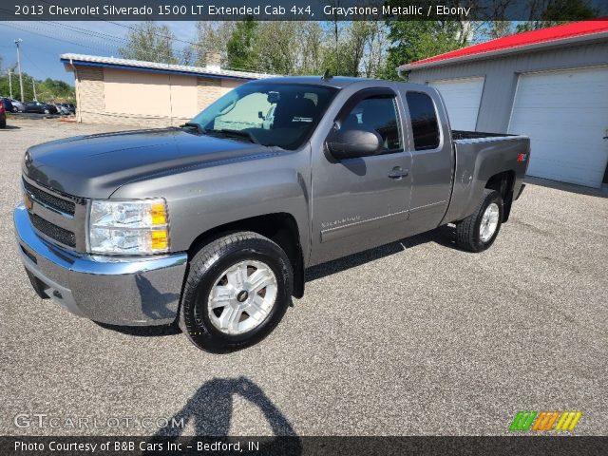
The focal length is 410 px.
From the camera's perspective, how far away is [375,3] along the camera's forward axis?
115 ft

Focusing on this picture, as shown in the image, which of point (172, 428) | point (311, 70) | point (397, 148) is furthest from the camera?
point (311, 70)

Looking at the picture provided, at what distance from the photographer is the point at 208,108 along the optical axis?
13.3 feet

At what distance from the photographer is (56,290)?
241 cm

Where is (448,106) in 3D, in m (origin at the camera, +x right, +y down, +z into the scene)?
(5.46, -4.56, 15.28)

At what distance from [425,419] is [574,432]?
2.73 feet

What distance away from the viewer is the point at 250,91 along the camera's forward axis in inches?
151

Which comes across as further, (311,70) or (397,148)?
(311,70)

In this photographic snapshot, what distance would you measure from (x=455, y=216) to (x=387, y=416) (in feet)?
9.26

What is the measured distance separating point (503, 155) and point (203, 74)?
25806 mm

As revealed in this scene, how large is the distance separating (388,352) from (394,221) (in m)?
1.28

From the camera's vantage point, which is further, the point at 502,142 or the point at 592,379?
the point at 502,142

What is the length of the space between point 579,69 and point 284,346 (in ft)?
38.0

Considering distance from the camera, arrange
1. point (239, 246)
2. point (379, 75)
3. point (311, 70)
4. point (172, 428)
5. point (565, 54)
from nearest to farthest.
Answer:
point (172, 428) < point (239, 246) < point (565, 54) < point (379, 75) < point (311, 70)

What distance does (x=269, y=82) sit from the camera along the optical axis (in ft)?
12.7

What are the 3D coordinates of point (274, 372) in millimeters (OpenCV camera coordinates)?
(-192, 929, 2602)

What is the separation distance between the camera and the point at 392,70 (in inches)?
1120

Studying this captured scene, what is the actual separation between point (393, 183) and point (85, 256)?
2.42 m

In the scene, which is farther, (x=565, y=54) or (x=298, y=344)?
(x=565, y=54)

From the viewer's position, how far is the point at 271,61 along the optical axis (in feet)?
149

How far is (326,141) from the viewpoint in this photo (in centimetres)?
298

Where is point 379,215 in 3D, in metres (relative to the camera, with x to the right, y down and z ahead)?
(0.65, -0.11, 3.50)

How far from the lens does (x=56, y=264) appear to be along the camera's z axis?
237 centimetres
